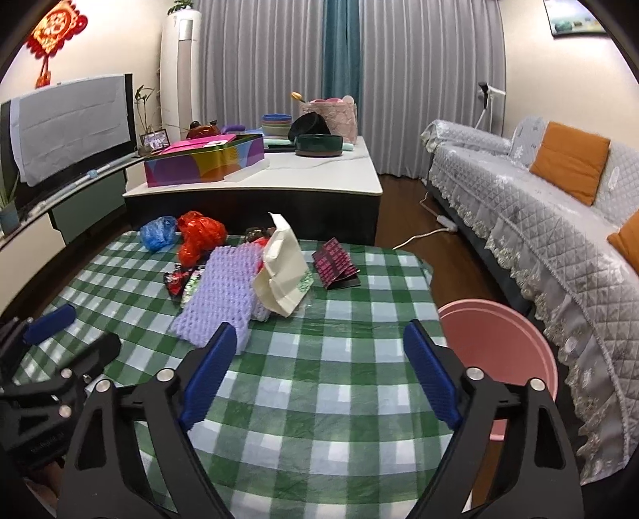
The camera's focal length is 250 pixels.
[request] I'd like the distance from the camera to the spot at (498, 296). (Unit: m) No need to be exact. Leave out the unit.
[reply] 0.75
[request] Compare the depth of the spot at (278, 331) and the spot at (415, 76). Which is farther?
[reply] spot at (415, 76)
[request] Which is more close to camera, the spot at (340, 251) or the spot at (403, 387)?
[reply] spot at (403, 387)
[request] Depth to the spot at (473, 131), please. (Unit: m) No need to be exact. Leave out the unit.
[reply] 1.34
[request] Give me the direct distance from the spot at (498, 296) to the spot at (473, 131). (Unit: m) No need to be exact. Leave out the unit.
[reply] 1.31
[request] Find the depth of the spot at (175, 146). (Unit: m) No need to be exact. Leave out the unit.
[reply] 0.50
